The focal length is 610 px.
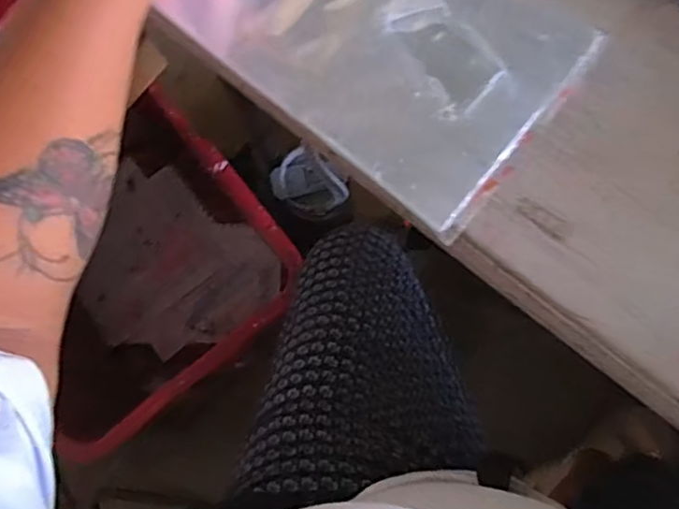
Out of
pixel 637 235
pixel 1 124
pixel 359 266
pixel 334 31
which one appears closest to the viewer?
pixel 1 124

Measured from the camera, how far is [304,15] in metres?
0.366

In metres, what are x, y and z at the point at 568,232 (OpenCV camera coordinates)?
(0.127, -0.013, 0.331)

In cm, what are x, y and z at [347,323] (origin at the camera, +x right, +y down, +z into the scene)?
(0.8, 5.7, 53.4)

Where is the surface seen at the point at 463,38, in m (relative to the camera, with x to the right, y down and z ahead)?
(0.074, -0.129, 0.348)

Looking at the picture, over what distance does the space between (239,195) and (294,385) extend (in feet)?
1.306

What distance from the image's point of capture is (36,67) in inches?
11.35

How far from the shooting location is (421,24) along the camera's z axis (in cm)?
35.3

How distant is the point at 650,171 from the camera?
32.8 cm

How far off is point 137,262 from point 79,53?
86.6 centimetres

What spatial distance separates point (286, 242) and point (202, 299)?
0.372 m

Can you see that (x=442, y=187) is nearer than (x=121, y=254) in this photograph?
Yes

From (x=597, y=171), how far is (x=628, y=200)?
0.076 feet

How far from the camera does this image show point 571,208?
1.091 ft

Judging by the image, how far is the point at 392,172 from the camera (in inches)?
13.43

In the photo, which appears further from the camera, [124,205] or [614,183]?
[124,205]

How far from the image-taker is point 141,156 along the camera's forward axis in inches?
46.05

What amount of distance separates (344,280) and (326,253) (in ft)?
0.156

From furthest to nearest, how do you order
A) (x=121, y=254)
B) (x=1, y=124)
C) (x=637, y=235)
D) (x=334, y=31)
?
(x=121, y=254)
(x=334, y=31)
(x=637, y=235)
(x=1, y=124)

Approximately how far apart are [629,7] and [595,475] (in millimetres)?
703

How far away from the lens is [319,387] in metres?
0.500

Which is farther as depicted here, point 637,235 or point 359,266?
point 359,266

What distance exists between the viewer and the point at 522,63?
342mm
